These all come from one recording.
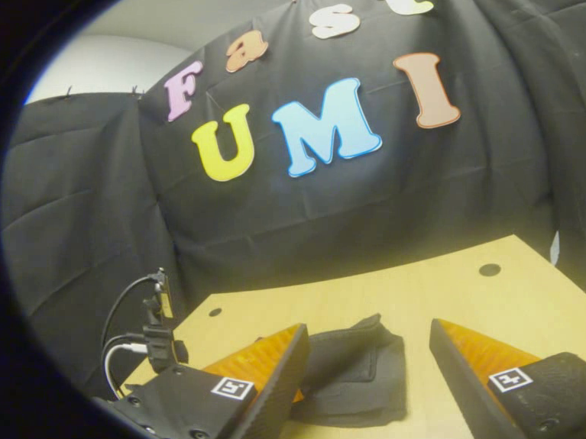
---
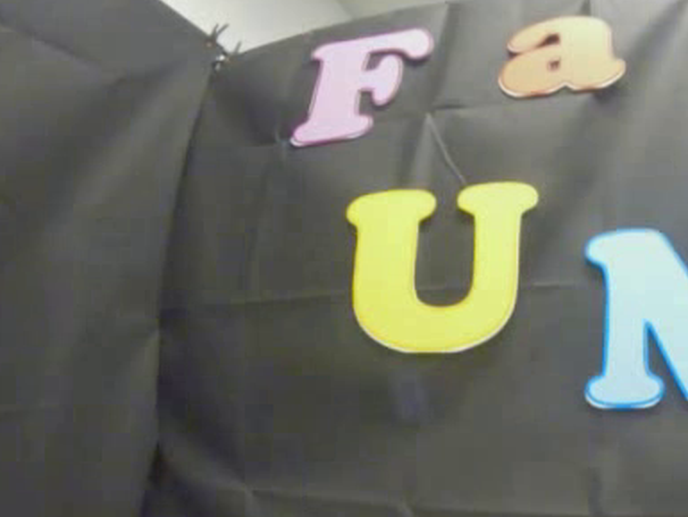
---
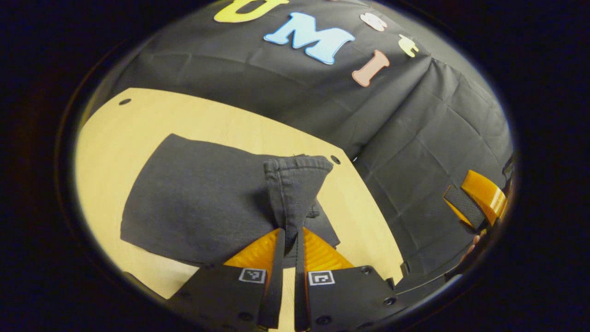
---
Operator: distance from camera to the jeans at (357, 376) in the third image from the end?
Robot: About 300 mm.
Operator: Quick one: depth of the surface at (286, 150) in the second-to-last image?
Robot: About 1505 mm.
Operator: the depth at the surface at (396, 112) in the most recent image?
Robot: About 645 mm.
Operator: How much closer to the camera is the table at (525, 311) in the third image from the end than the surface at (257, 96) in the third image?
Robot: 279 mm.
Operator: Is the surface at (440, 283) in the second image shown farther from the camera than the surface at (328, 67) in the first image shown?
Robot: Yes.
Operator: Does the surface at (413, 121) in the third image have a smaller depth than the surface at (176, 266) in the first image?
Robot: Yes.
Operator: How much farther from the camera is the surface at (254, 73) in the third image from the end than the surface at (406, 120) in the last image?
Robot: 221 mm.
